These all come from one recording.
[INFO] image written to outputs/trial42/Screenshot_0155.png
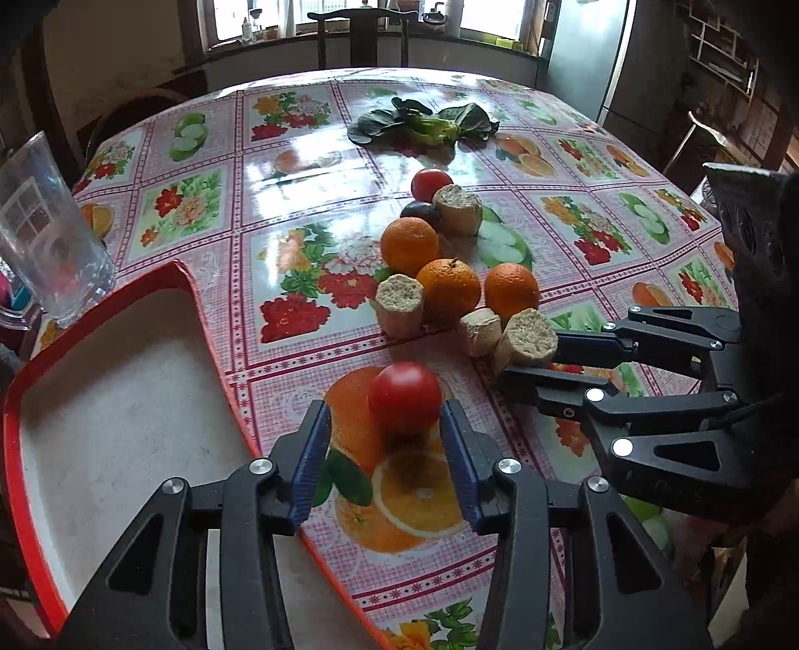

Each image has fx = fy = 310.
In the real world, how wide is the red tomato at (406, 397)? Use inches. 1.2
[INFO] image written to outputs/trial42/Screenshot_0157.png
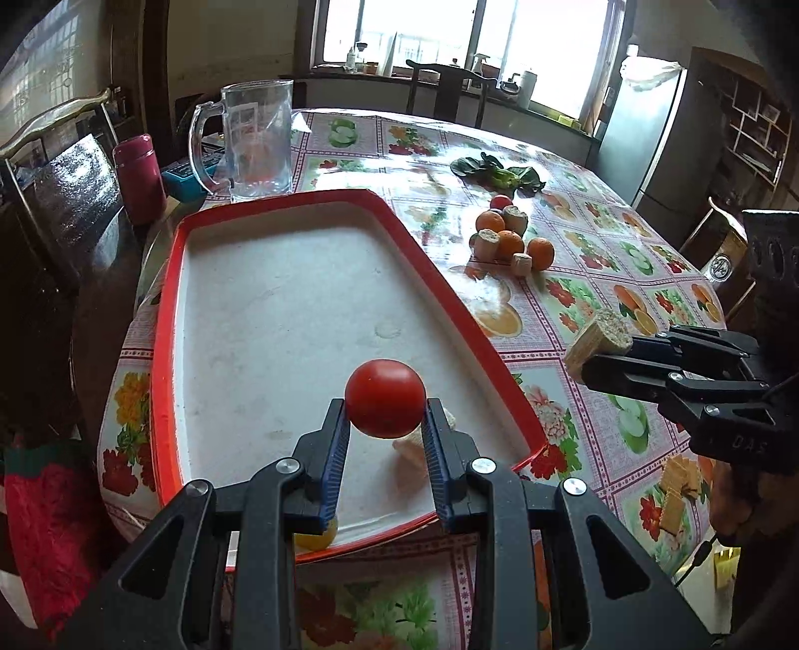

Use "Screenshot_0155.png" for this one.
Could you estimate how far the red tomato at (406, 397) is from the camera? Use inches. 4.8
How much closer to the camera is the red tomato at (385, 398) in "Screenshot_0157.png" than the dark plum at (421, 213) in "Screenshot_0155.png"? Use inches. 3.4
